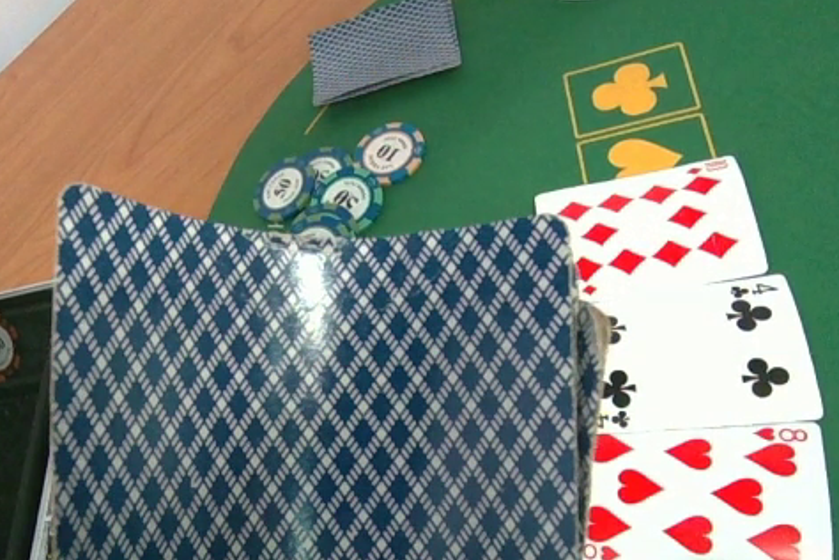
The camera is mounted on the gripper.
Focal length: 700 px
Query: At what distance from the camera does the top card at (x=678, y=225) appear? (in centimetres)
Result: 29.3 cm
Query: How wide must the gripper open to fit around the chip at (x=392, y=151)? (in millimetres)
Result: 33 mm
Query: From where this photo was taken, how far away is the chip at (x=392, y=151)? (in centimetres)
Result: 37.0 cm
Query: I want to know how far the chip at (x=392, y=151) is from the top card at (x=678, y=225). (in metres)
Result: 0.149 m
